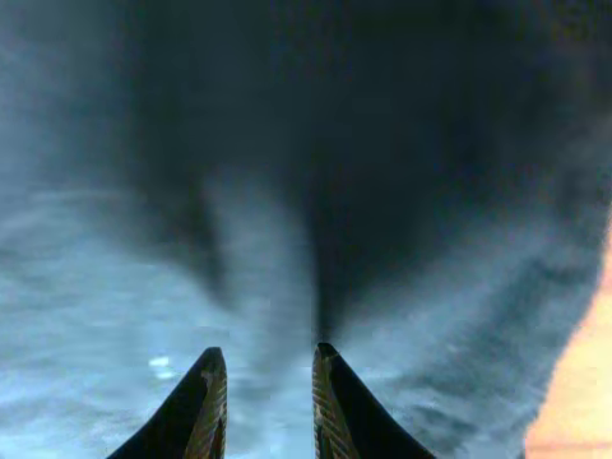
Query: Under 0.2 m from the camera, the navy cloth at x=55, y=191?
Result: yes
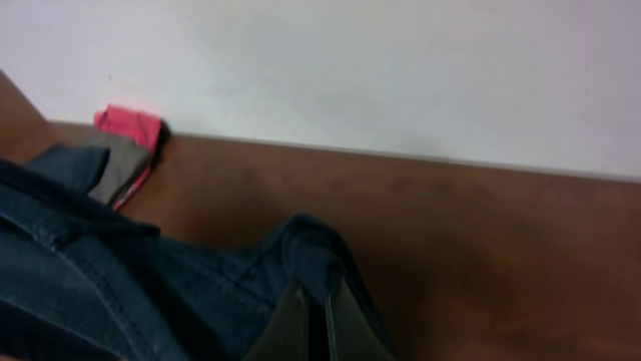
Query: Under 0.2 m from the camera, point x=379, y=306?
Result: no
